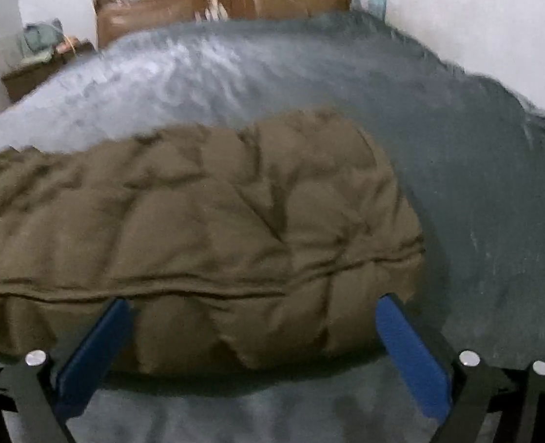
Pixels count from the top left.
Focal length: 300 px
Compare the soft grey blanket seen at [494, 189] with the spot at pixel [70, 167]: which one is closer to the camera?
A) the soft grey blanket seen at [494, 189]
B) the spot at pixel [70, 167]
B
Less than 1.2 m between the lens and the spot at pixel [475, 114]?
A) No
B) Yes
B
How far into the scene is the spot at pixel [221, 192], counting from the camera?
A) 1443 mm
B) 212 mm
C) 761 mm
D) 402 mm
B
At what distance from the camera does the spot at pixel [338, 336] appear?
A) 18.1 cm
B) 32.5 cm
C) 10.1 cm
A
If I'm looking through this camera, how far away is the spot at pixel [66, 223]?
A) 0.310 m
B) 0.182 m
B
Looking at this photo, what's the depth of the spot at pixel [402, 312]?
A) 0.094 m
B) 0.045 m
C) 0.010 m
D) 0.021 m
A
